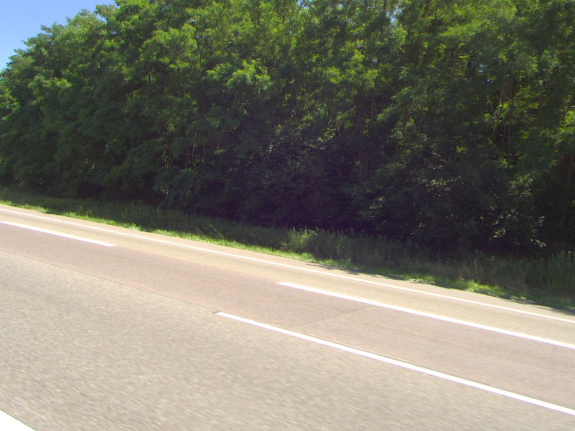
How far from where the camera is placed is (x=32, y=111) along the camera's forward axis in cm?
3955

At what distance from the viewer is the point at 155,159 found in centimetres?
3252

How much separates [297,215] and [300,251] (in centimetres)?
736

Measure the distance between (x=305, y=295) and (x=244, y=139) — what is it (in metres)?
15.7

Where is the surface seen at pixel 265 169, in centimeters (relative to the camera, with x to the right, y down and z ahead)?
(-115, -228, 2475)

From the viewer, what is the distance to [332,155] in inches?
980

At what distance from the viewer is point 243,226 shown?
23.9 metres

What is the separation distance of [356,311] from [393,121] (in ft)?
62.2

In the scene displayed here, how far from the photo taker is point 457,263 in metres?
18.2

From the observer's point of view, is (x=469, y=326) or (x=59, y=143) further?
(x=59, y=143)

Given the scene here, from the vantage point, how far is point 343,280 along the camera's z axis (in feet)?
43.1

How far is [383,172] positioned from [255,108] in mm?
7097

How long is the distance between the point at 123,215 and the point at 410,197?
15.2m

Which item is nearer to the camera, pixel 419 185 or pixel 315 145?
pixel 419 185

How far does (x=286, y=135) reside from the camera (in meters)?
27.5

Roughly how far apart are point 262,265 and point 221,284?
463 cm

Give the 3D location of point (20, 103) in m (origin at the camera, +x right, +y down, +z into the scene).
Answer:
(-22.77, -9.22, 40.53)

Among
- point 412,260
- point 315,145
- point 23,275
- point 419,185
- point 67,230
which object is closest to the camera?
point 23,275

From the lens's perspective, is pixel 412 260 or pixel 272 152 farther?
pixel 272 152

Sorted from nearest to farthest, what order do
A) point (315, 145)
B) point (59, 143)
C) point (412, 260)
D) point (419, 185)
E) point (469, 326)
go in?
1. point (469, 326)
2. point (412, 260)
3. point (419, 185)
4. point (315, 145)
5. point (59, 143)

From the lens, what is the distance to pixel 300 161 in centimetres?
2286

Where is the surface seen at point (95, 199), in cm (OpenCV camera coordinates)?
(-1443, -112, 3582)

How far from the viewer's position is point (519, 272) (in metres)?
16.5
